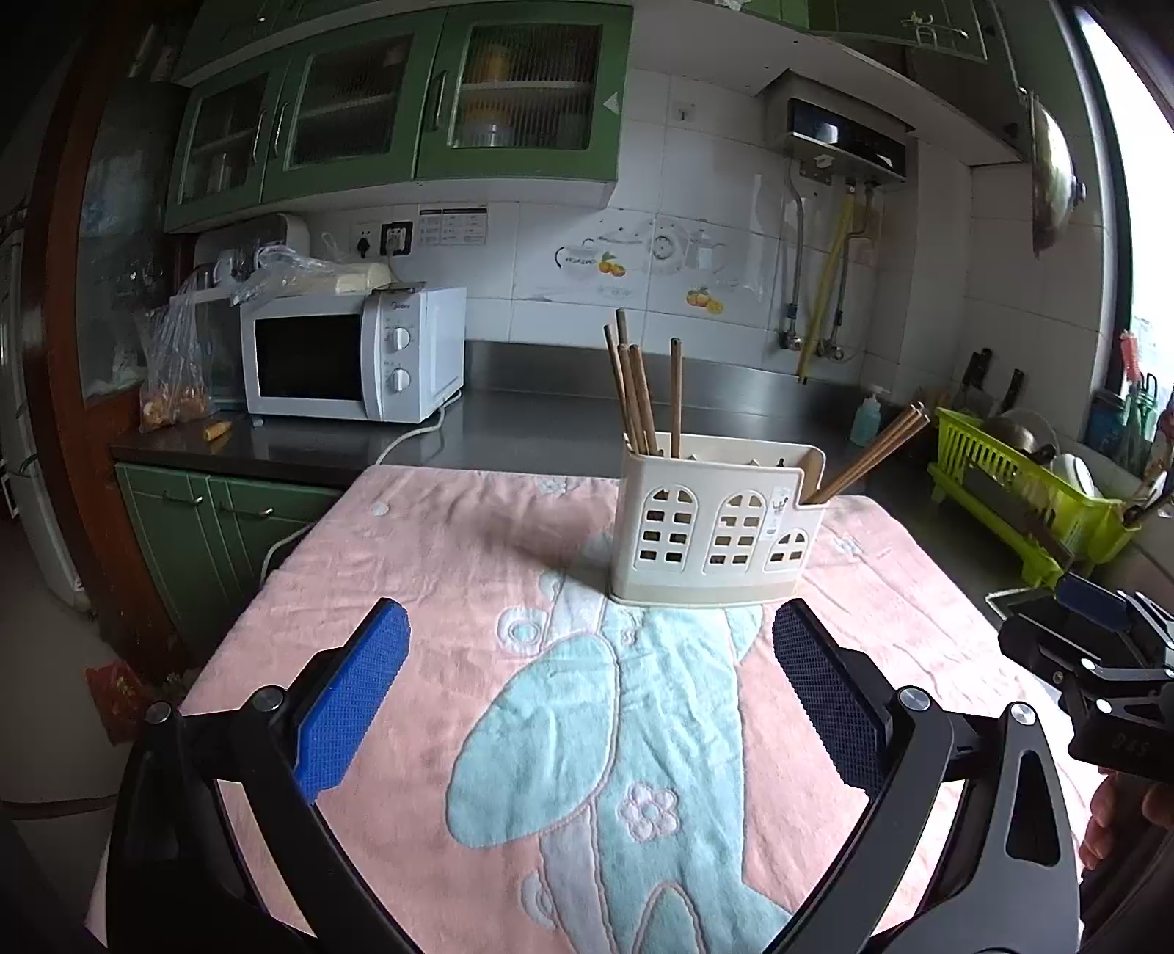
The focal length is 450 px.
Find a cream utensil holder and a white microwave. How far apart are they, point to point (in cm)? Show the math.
Cream utensil holder: at (716, 525), depth ~ 36.7 cm
White microwave: at (353, 353), depth ~ 72.7 cm
Difference in the image plane ~ 60.2 cm
Depth difference = 72.7 - 36.7 = 36.0 cm
Total distance = sqrt(difference in the image plane**2 + depth difference**2) = sqrt(60.2**2 + 36.0**2) = 70.1 cm
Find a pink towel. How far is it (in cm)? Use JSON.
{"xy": [456, 580], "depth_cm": 39.8}
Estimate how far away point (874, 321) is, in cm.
104.5
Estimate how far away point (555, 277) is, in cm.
102.9
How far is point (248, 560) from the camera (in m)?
0.696
